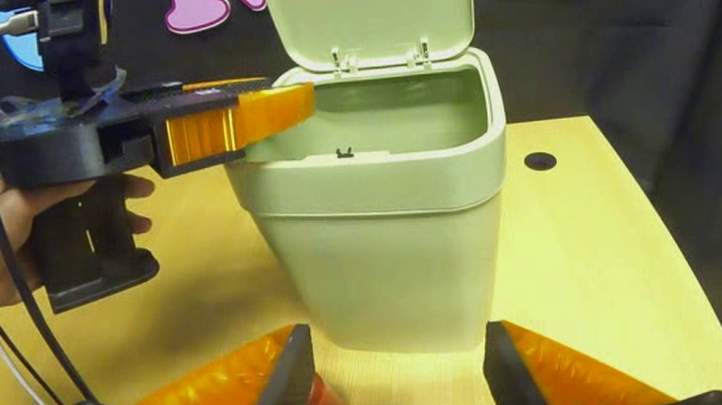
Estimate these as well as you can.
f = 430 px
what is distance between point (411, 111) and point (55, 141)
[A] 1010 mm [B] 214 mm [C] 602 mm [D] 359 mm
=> D
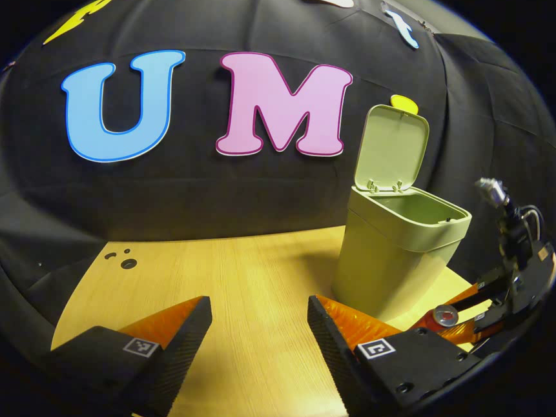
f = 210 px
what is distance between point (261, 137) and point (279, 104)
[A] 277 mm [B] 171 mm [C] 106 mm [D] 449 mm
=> C
